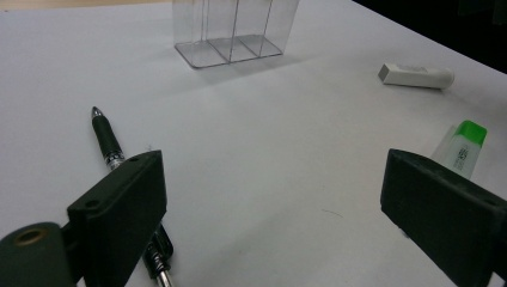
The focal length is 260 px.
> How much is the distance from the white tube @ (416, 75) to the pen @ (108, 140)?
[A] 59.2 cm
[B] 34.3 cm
[B]
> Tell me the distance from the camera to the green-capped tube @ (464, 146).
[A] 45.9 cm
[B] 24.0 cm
[B]
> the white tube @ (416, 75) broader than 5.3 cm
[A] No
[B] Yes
[A]
